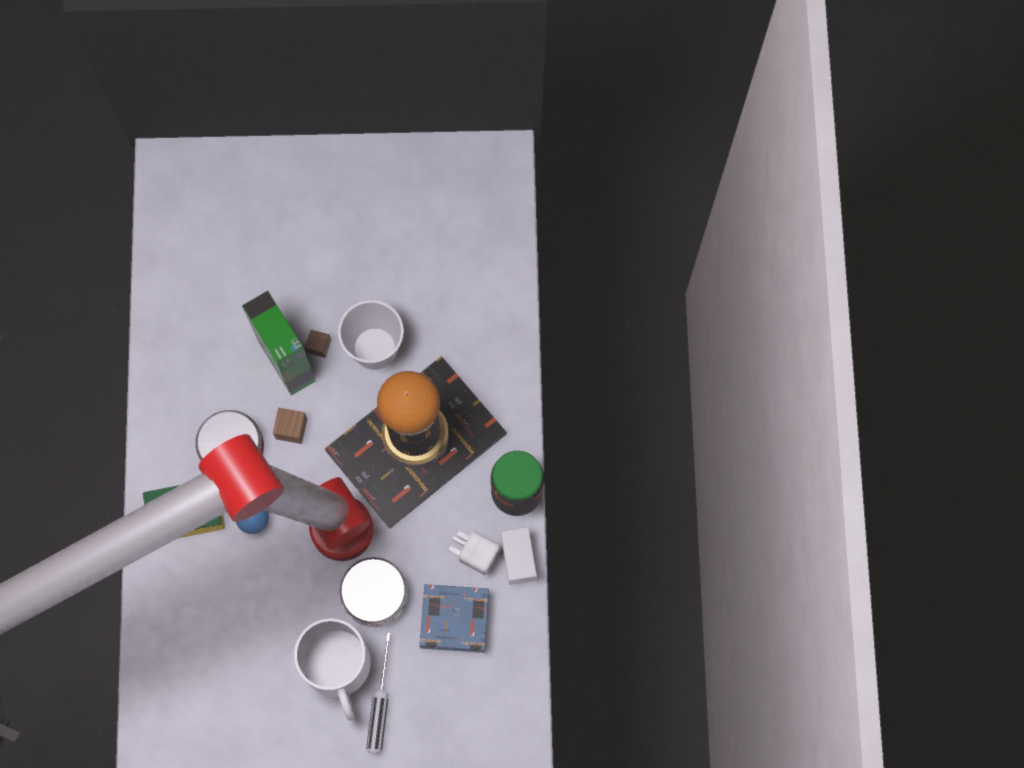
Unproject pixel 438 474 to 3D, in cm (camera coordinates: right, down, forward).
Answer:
(-9.5, 11.7, 236.7)

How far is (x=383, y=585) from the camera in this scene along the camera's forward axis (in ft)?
7.571

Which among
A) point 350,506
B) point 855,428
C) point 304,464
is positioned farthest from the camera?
point 304,464

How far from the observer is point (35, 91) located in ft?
11.127

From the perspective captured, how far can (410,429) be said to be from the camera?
2175 millimetres

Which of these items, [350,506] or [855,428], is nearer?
[855,428]

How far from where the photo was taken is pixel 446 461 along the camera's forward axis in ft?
7.781

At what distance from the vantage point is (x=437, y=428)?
2.285 m

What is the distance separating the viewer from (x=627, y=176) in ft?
11.000

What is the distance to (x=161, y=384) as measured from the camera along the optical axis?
241.1 cm

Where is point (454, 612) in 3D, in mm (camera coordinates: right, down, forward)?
(-72, 287, 2307)

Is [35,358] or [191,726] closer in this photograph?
[191,726]

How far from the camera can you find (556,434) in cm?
322.6

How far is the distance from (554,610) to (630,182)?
79.5cm

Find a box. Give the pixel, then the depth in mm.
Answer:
(279, 342), 2255 mm

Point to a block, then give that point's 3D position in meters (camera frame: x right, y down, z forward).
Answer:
(290, 425), at (-0.284, 0.053, 2.361)

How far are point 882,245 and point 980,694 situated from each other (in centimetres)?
81.3

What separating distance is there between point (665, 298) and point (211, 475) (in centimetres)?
157.7

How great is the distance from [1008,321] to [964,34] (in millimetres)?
561
